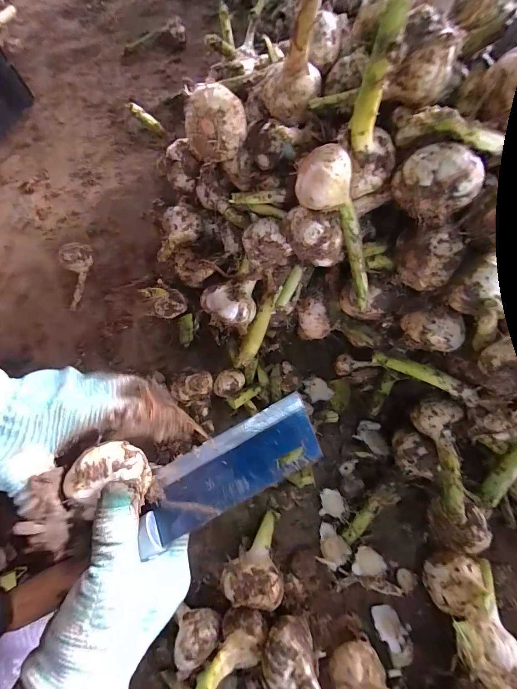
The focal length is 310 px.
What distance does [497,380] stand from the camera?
25.1 centimetres

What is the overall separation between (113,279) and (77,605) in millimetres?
376

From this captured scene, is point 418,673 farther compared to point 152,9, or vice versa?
point 152,9

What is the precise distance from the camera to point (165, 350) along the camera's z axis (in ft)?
1.359

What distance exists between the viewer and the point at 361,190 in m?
0.253

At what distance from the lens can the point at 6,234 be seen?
1.516 ft

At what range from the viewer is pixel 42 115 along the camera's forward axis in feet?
1.718

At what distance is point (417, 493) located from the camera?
13.51 inches

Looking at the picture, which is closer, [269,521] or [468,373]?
[468,373]

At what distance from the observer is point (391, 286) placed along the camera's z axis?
30.0 cm

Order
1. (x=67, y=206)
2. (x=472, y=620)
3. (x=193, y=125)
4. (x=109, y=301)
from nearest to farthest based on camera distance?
(x=193, y=125)
(x=472, y=620)
(x=109, y=301)
(x=67, y=206)

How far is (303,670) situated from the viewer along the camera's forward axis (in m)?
0.275

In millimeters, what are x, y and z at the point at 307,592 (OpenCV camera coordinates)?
(52, 259, 328)

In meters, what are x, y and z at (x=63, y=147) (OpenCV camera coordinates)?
(-0.312, -0.316, 0.504)

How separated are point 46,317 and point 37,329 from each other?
0.77 inches

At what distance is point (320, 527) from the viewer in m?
0.344

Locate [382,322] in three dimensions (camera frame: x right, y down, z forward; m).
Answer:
(0.129, -0.023, 0.327)

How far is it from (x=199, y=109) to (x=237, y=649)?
473mm

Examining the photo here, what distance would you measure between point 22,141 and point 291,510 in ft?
2.204

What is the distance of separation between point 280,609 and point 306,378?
24.1cm

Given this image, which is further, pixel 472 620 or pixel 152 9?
pixel 152 9

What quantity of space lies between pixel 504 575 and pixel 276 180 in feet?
1.510

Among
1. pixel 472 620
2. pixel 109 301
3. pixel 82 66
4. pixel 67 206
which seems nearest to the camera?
pixel 472 620
